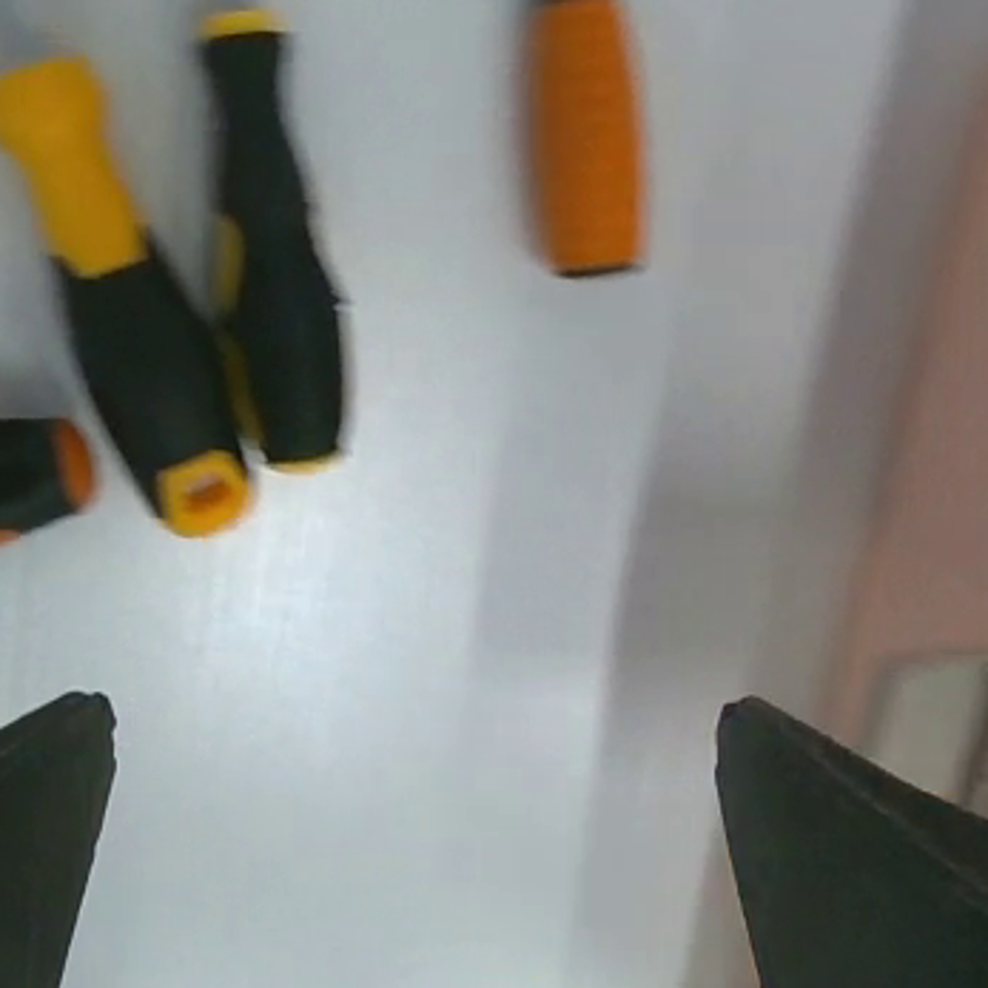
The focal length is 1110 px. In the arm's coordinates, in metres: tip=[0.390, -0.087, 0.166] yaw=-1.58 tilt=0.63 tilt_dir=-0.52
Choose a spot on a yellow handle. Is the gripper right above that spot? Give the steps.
Yellow handle: pixel (46, 109)
Spot straight below the gripper: (238, 495)
Offset right in the picture ≈ -0.034 m
Offset up in the picture ≈ 0.084 m
Picture right, in the arm's axes = (cos(yaw), sin(yaw)) = (cos(-1.58), sin(-1.58)) = (-0.009, -1.000)
Picture up, in the arm's axes = (-sin(yaw), cos(yaw)) = (1.000, -0.009)
Move = offset right * picture right + offset up * picture up = -0.034 * (-0.009, -1.000) + 0.084 * (1.000, -0.009) = (0.084, 0.033) m
Goal = tip + move = (0.390, -0.087) + (0.084, 0.033) = (0.474, -0.054) m
Distance to move = sqrt(0.084^2 + 0.033^2) = 0.090 m
Lined up (within 0.02 m)? 0.090 >= 0.02, so no
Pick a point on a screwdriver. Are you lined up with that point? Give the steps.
Screwdriver: pixel (585, 92)
Spot straight below the gripper: (238, 495)
Offset right in the picture ≈ 0.087 m
Offset up in the picture ≈ 0.090 m
Picture right, in the arm's axes = (cos(yaw), sin(yaw)) = (cos(-1.58), sin(-1.58)) = (-0.009, -1.000)
Picture up, in the arm's axes = (-sin(yaw), cos(yaw)) = (1.000, -0.009)
Move = offset right * picture right + offset up * picture up = 0.087 * (-0.009, -1.000) + 0.090 * (1.000, -0.009) = (0.089, -0.088) m
Goal = tip + move = (0.390, -0.087) + (0.089, -0.088) = (0.479, -0.175) m
Distance to move = sqrt(0.089^2 + (-0.088)^2) = 0.125 m
Lined up (within 0.02 m)? 0.125 >= 0.02, so no
